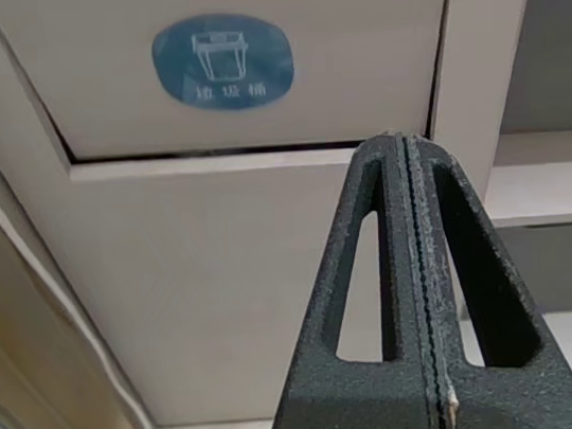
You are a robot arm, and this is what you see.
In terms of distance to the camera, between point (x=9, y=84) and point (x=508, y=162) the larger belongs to point (x=508, y=162).
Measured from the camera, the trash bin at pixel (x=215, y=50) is 18.3 inches away.
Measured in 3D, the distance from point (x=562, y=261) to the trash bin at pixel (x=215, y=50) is 24.5 inches.
